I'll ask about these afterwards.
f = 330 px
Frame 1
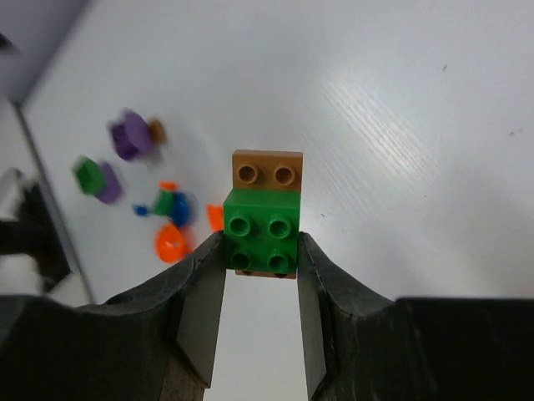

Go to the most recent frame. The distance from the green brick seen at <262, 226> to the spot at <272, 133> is 25 cm.
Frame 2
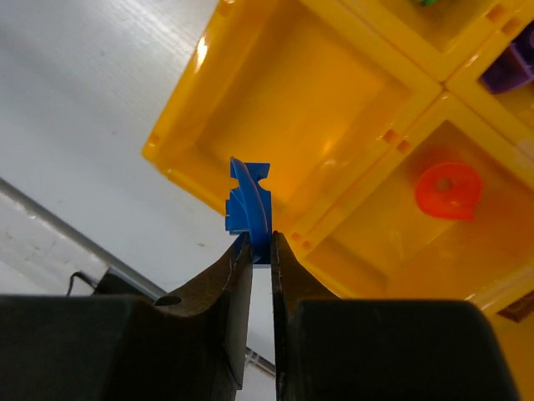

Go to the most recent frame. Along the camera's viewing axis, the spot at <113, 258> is 38 cm out.
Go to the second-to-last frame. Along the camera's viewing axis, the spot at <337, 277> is 9 cm out.
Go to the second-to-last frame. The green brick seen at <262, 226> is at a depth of 13 cm.
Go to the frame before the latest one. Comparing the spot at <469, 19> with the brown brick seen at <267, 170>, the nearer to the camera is the brown brick seen at <267, 170>.
